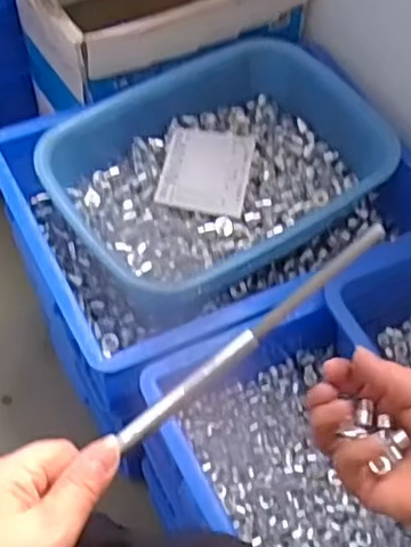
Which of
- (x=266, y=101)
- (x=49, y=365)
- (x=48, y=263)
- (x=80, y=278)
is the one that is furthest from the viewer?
(x=49, y=365)

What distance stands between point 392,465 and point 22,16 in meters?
0.67

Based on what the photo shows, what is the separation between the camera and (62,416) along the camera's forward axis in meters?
0.95

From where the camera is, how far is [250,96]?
2.868ft

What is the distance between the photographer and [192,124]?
2.726ft

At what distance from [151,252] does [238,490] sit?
24.4cm

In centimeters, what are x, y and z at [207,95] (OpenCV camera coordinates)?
(0.2, -21.1, 86.6)

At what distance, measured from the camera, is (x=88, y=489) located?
0.36 m

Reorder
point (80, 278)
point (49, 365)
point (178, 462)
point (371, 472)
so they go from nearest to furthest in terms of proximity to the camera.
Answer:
point (371, 472) < point (178, 462) < point (80, 278) < point (49, 365)

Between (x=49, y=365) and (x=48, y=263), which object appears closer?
(x=48, y=263)

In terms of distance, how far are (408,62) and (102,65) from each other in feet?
1.14

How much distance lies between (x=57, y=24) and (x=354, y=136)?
0.34 m

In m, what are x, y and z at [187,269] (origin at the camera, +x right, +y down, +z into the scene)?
(-0.017, -0.004, 0.713)

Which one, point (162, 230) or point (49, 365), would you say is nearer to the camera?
point (162, 230)

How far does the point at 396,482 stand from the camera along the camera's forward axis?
428mm

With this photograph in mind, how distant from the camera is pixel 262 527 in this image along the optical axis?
24.79 inches

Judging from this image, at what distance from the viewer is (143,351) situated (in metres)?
0.63

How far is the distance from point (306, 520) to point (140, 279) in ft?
0.88

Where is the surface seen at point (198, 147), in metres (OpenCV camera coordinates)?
(-0.008, -0.136, 0.790)

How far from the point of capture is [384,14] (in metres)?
0.84

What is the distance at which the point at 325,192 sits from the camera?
0.79 metres

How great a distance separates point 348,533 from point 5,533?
1.210ft

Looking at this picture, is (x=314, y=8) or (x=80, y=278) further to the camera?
(x=314, y=8)
